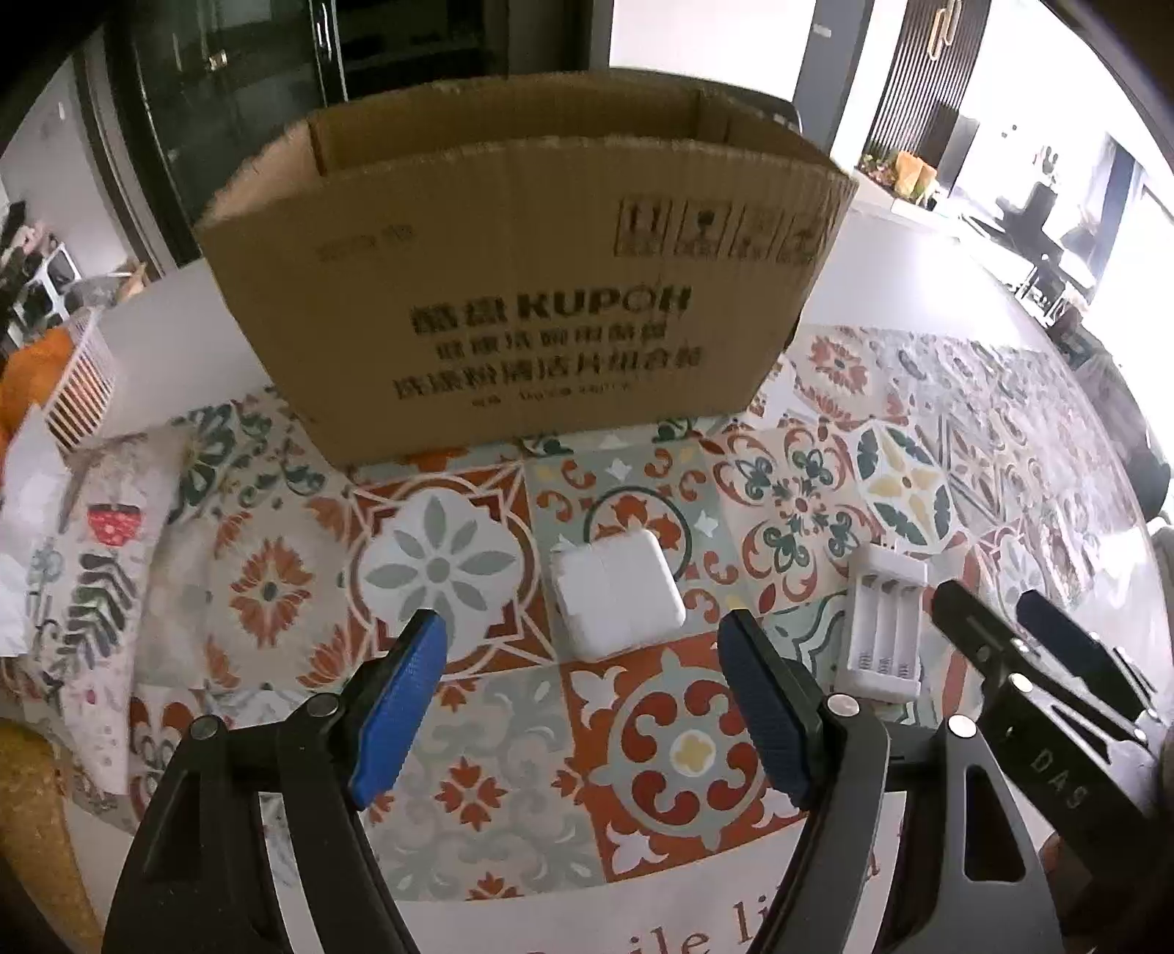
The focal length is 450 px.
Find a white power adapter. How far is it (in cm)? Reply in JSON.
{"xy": [613, 584], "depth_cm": 16.7}
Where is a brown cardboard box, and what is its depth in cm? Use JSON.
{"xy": [478, 260], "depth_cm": 12.7}
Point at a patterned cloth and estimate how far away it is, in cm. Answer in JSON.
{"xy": [552, 770], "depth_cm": 15.7}
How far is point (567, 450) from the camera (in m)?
0.23
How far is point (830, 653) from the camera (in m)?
0.18
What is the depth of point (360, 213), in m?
0.10
